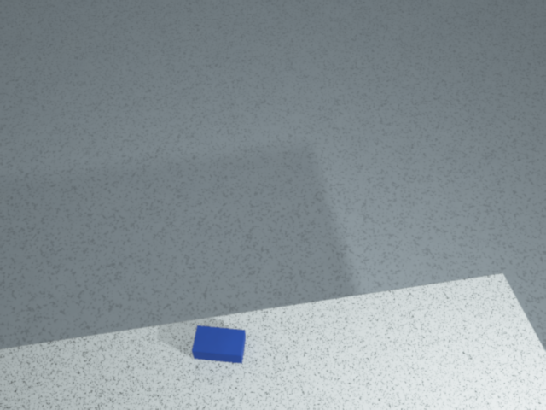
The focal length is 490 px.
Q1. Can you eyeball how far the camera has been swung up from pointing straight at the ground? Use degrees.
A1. 39°

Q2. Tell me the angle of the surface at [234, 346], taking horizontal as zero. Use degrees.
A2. 0°

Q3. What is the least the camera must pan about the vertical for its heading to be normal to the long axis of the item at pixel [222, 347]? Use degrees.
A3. 6°

